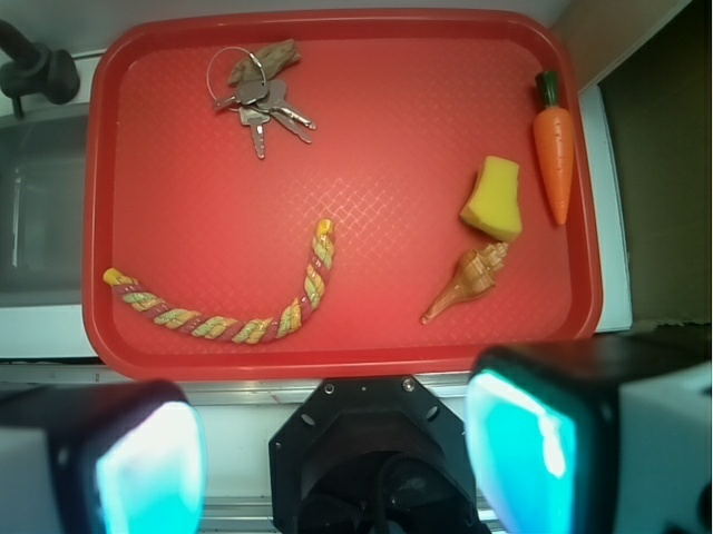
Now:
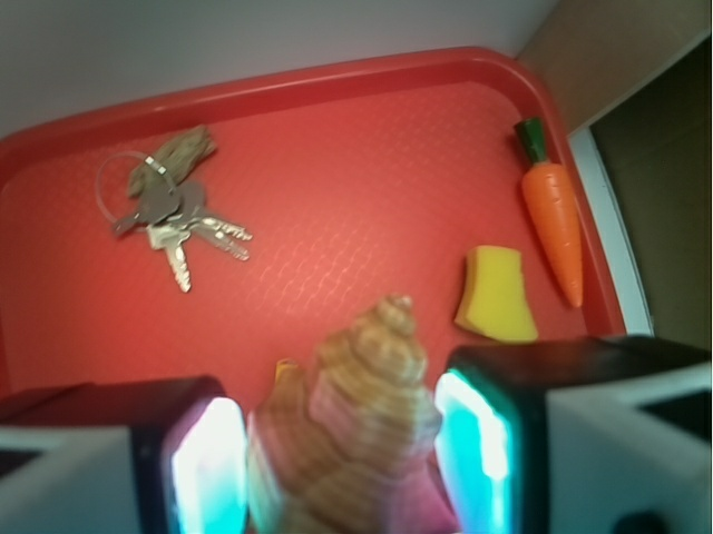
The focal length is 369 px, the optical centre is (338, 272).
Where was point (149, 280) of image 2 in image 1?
[234, 147]
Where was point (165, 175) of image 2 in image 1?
[261, 68]
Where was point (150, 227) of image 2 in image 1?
[241, 108]
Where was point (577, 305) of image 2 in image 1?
[561, 223]
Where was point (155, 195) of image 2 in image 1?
[249, 84]
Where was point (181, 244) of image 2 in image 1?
[262, 124]
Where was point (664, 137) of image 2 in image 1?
[654, 100]
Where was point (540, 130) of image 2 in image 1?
[554, 82]
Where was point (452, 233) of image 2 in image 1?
[471, 151]
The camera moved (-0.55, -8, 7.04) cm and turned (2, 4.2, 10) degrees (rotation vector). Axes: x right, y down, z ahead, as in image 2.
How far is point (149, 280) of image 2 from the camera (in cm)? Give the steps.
In image 1: (234, 147)
Lens distortion: small
Without the rotation = (234, 147) rotated by (-2, -4.2, -10) degrees = (186, 181)
Disparity in y = 181 - 280 = -99 px
Pixels from centre = 181 - 272 = -91 px
Depth = (focal length * move down - pixels from centre * move ahead) / disparity = (369 * (-8) - (-91) * 7.04) / (-99) = (-2952 - (-640.64)) / (-99) = -2311.36 / (-99) = 23.3 cm
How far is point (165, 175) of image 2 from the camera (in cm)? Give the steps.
In image 1: (261, 68)
Lens distortion: small
Without the rotation = (261, 68) rotated by (-2, -4.2, -10) degrees = (200, 99)
Disparity in y = 99 - 175 = -76 px
Pixels from centre = 99 - 272 = -173 px
Depth = (focal length * move down - pixels from centre * move ahead) / disparity = (369 * (-8) - (-173) * 7.04) / (-76) = (-2952 - (-1217.92)) / (-76) = -1734.08 / (-76) = 22.8 cm
